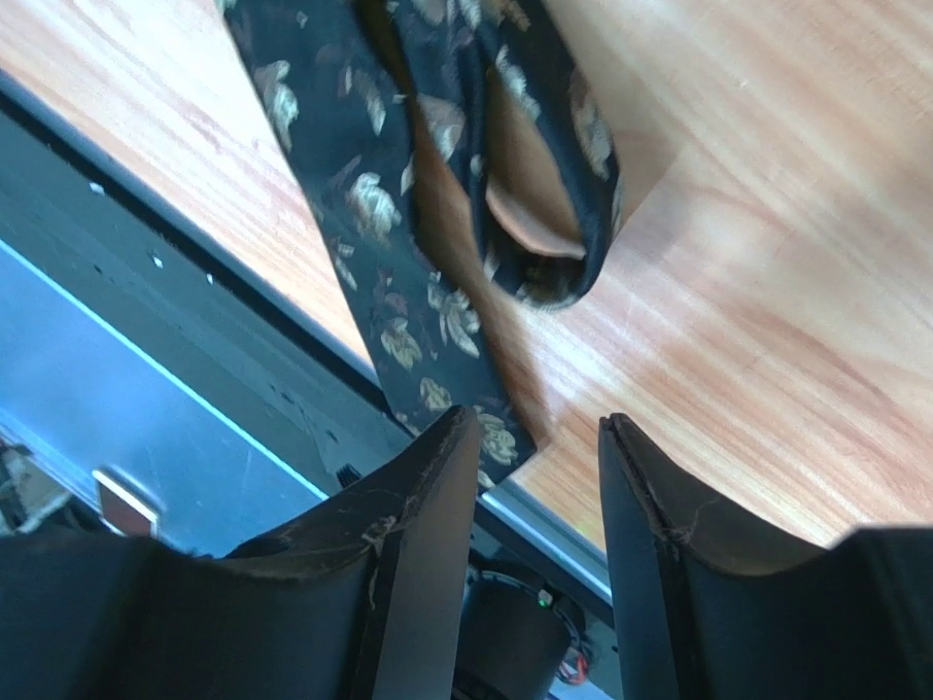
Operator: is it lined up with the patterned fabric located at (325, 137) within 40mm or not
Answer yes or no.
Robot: no
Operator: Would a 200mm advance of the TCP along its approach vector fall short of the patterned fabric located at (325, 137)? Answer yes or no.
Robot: no
